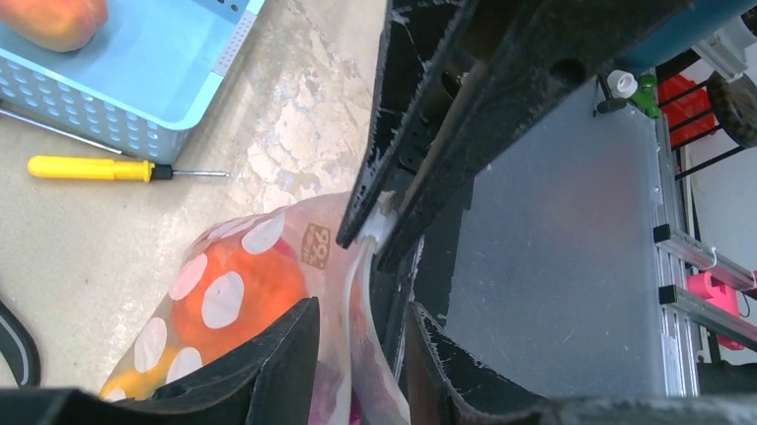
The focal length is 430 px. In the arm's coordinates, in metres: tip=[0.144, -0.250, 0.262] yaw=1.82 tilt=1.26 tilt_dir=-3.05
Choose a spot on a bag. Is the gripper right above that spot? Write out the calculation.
Bag: at (264, 260)
Going straight down, the gripper lands at: (361, 308)
Error right in the picture: about -0.025 m
Error up in the picture: about 0.032 m
Picture right, in the arm's axes = (cos(yaw), sin(yaw)) = (cos(1.82), sin(1.82)) = (-0.247, 0.969)
Picture up, in the arm's axes = (-sin(yaw), cos(yaw)) = (-0.969, -0.247)
Move = error right * picture right + error up * picture up = -0.025 * (-0.247, 0.969) + 0.032 * (-0.969, -0.247) = (-0.025, -0.032) m
New position = tip + move = (0.144, -0.250) + (-0.025, -0.032) = (0.119, -0.282) m
Length of the move = sqrt((-0.025)^2 + (-0.032)^2) = 0.041 m
Lined up (within 0.02 m)? 0.041 >= 0.02, so no
